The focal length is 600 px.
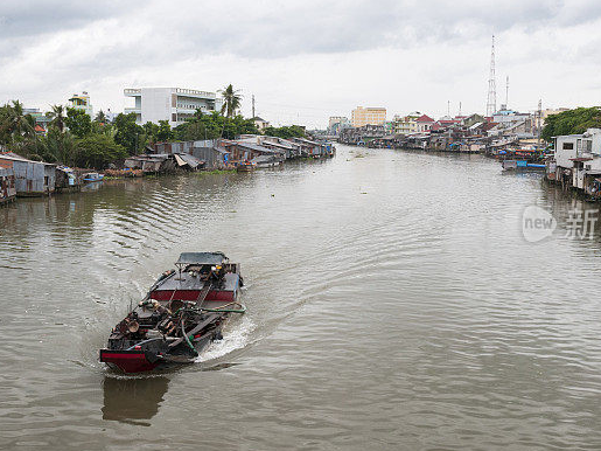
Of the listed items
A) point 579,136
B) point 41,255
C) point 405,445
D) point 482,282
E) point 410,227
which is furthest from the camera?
point 579,136

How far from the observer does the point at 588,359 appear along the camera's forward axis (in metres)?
14.1

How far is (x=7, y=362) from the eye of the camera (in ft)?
45.5

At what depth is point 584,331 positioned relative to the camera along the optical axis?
52.5ft

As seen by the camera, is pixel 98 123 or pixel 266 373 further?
pixel 98 123

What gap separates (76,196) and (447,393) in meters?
39.3

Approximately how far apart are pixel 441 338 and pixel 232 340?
17.7 feet

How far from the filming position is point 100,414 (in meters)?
11.7

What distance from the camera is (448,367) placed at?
1370cm

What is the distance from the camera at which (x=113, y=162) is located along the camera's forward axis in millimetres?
63371

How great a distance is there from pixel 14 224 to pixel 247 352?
23257 millimetres

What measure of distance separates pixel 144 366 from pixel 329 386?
158 inches

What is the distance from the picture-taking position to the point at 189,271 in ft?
65.2

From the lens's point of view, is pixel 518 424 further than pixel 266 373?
No

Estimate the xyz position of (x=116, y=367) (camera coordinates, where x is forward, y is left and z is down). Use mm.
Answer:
(13353, 4039, 3110)

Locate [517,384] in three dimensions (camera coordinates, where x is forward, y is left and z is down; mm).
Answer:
(12714, -4602, 3377)

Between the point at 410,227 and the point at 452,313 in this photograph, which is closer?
the point at 452,313

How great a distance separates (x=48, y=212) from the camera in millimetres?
37984

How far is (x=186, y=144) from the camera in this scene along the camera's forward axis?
7311 centimetres

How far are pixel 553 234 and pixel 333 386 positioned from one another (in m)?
22.1

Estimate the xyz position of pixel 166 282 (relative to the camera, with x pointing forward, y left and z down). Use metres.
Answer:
(19.18, 4.23, 1.79)

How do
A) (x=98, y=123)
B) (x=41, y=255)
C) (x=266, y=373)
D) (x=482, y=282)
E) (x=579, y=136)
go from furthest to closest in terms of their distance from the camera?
(x=98, y=123) > (x=579, y=136) > (x=41, y=255) > (x=482, y=282) > (x=266, y=373)

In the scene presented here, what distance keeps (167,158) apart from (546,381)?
5818cm
